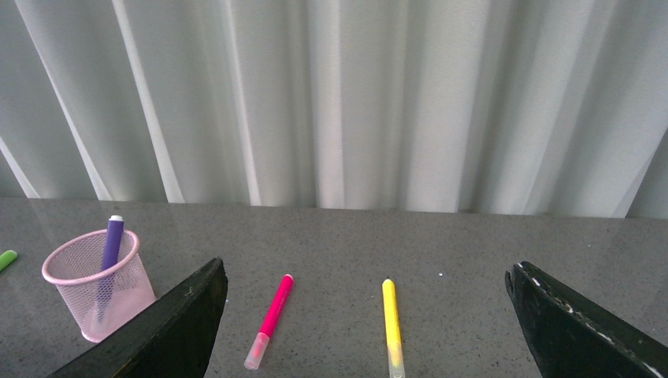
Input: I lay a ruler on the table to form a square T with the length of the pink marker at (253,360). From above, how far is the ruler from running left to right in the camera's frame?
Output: 12 deg.
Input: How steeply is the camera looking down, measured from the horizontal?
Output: 26 deg.
